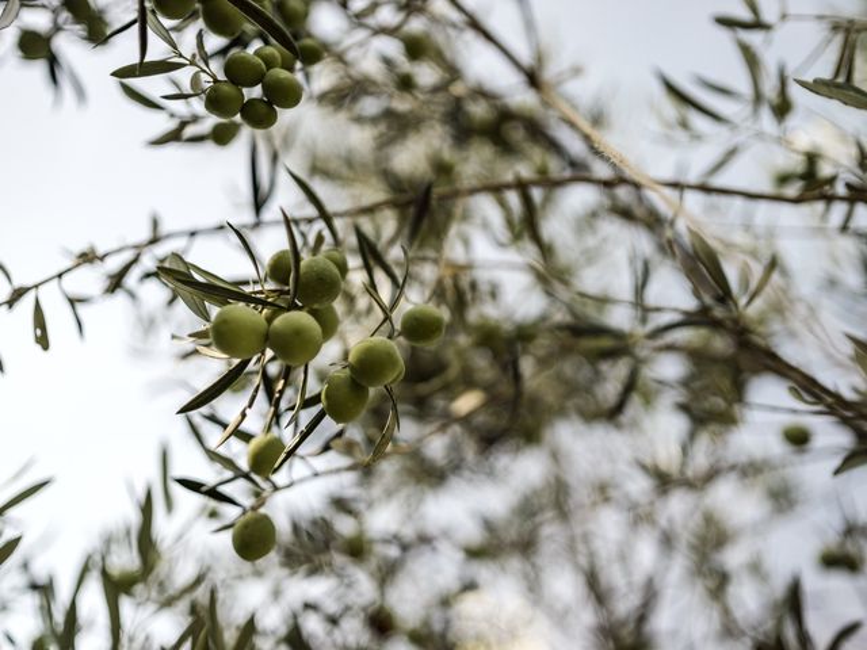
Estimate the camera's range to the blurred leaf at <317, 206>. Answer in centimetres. I'd say 37.0 centimetres.
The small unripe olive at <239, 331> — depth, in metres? Around 0.318 metres.
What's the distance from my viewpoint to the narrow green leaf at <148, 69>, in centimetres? I'd estimate 37.0 centimetres.
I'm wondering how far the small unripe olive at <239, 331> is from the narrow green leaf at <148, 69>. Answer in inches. About 5.1 inches.
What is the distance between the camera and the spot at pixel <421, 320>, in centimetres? I'd estimate 37.5 centimetres.
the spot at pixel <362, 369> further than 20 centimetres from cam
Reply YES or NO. YES
